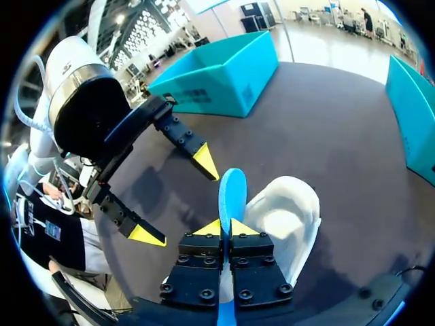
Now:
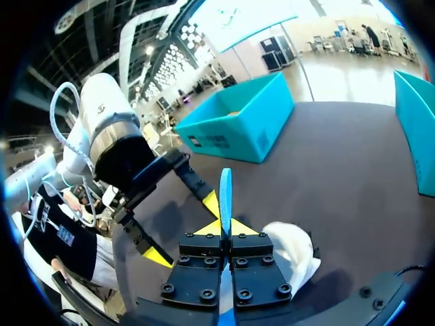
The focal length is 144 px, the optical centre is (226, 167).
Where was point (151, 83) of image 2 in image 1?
[121, 52]
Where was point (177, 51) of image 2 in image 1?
[149, 17]
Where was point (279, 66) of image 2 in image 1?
[258, 30]
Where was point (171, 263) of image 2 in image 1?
[162, 240]
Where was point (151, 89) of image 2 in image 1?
[121, 58]
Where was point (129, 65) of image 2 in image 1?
[98, 37]
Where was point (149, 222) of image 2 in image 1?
[128, 193]
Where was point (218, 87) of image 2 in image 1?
[191, 49]
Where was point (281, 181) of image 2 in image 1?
[269, 136]
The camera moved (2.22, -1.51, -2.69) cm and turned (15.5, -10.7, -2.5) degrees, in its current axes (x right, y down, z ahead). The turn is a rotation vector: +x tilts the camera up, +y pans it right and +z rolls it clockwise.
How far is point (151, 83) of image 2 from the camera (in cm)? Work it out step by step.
Match in image 1: (121, 52)
Lens distortion: too large to triangulate
Depth ≈ 538.0 cm
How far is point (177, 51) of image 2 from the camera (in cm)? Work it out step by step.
Match in image 1: (149, 17)
Lens distortion: too large to triangulate
Depth ≈ 445.8 cm
